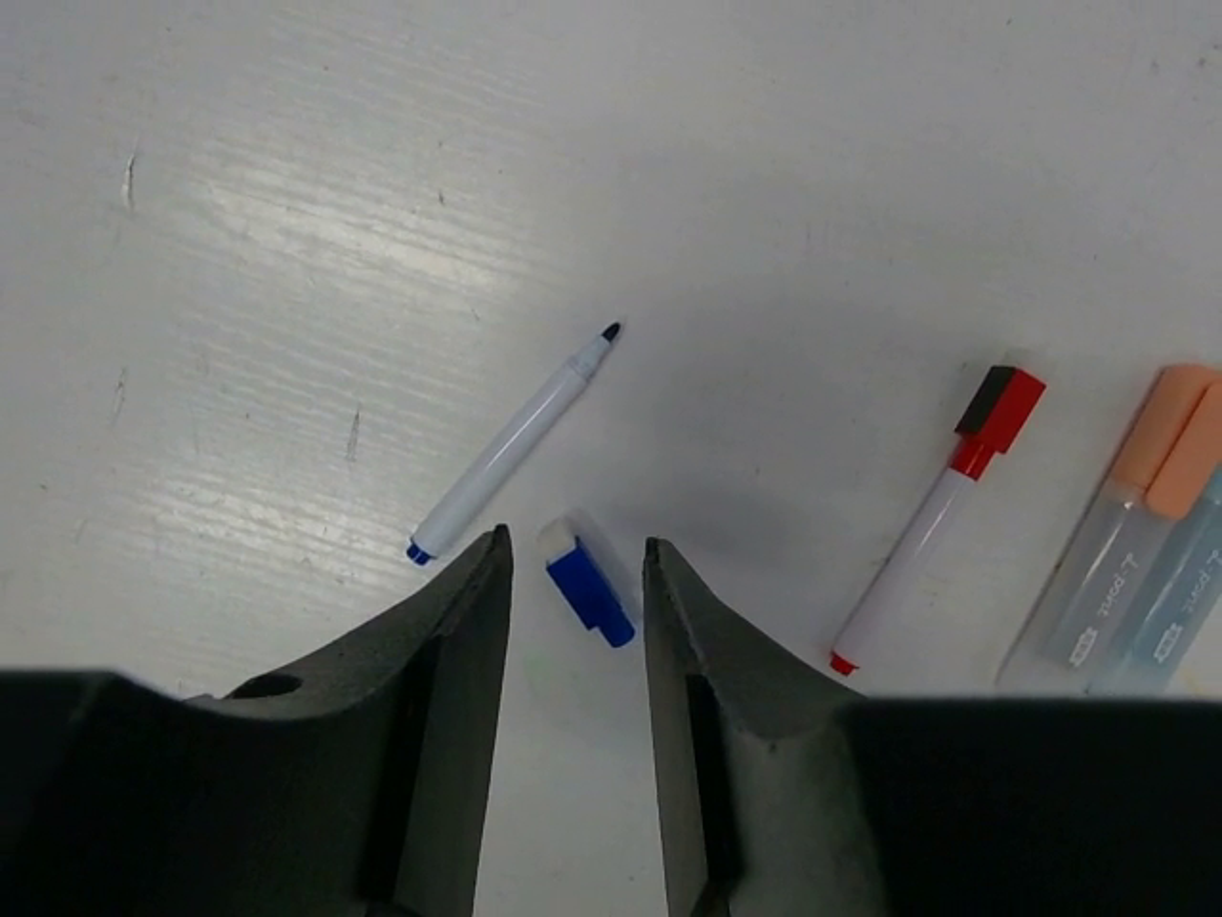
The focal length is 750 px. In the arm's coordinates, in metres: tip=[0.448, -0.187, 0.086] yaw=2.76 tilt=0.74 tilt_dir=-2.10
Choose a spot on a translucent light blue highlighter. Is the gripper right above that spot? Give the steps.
Translucent light blue highlighter: at (1194, 574)
Spot straight below the gripper: (559, 485)
Gap right in the picture: about 0.196 m
Gap up in the picture: about -0.028 m
Picture right, in the arm's axes = (cos(yaw), sin(yaw)) = (cos(2.76), sin(2.76)) = (-0.928, 0.372)
Picture up, in the arm's axes = (-sin(yaw), cos(yaw)) = (-0.372, -0.928)
Move = gap right * picture right + gap up * picture up = 0.196 * (-0.928, 0.372) + (-0.028) * (-0.372, -0.928) = (-0.171, 0.099) m
Goal = tip + move = (0.448, -0.187) + (-0.171, 0.099) = (0.277, -0.088) m
Length of the move = sqrt((-0.171)^2 + 0.099^2) = 0.198 m
Lined up (within 0.02 m)? 0.198 >= 0.02, so no
